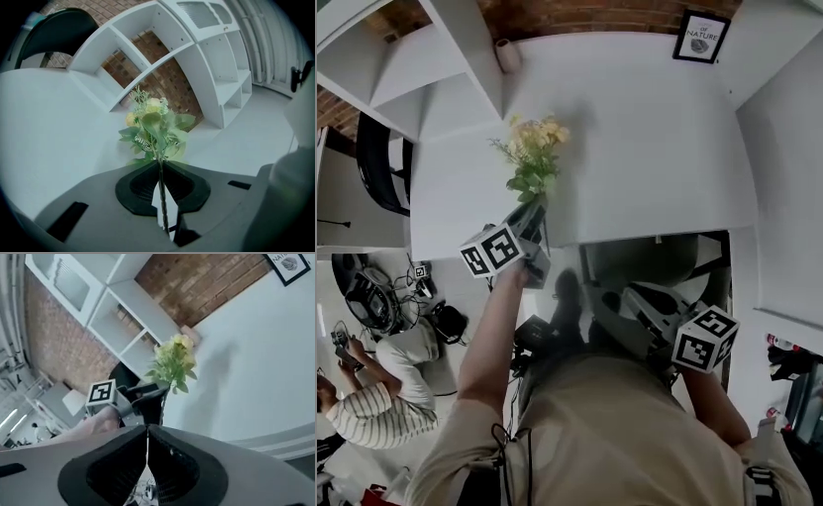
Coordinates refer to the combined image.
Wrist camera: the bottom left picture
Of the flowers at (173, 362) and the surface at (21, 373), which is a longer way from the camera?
The surface at (21, 373) sits farther back.
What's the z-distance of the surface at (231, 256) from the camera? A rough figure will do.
Depth: 0.43 m.
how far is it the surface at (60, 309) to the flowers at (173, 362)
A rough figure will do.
It's about 1.35 m.
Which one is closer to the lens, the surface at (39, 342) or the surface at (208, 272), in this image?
Pretty sure it's the surface at (208, 272).
